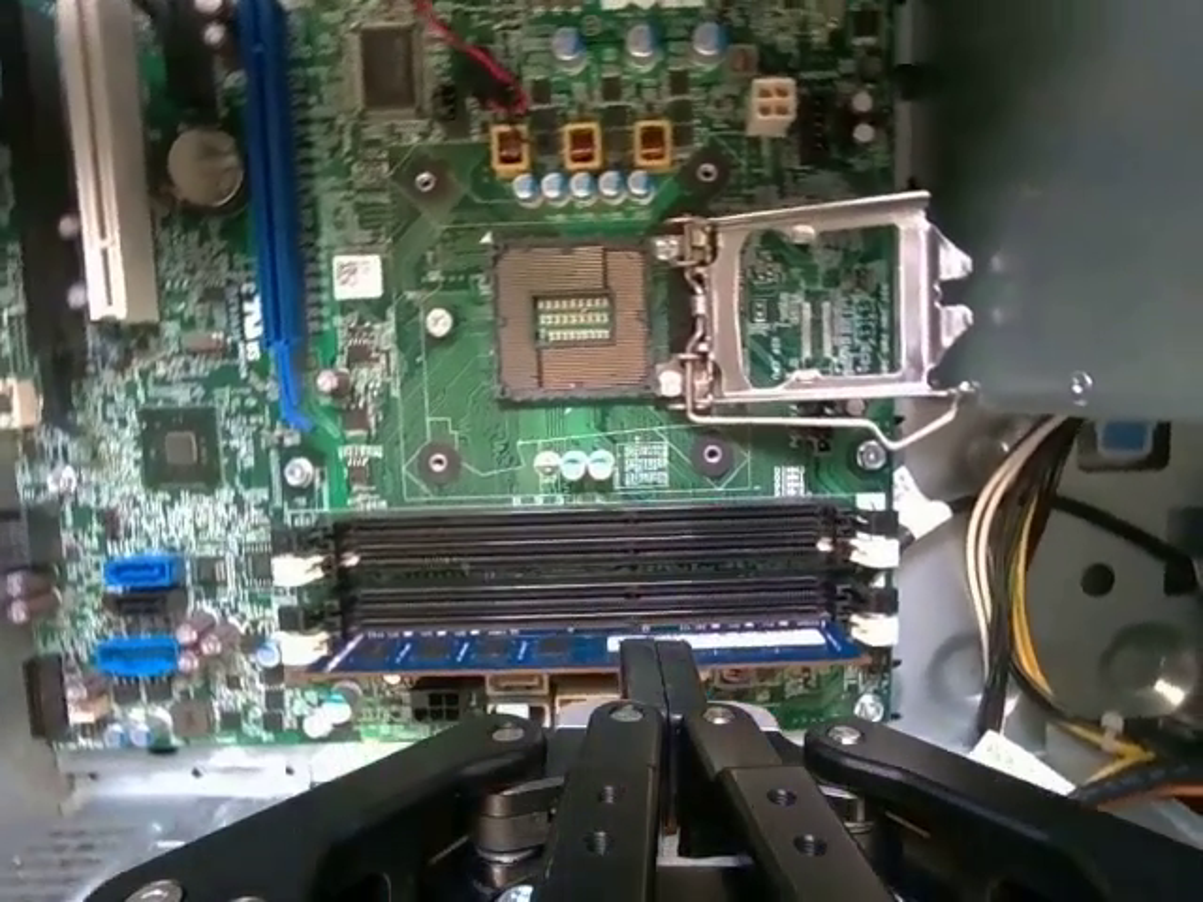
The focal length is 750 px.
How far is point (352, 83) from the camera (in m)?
0.193
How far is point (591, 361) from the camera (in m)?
0.198
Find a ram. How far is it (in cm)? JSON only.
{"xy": [470, 651], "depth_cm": 18.8}
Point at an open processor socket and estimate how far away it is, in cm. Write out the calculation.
Pixel: (566, 318)
Edge pixels: (569, 243), (575, 397)
Span in pixels = sqrt((575 - 569)^2 + (397 - 243)^2) = 154 px
Real span: about 4.0 cm
Distance from the camera = focal length * real span / span in pixels = 750 * 4.0 / 154 = 19.5 cm
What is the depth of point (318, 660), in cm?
19.0
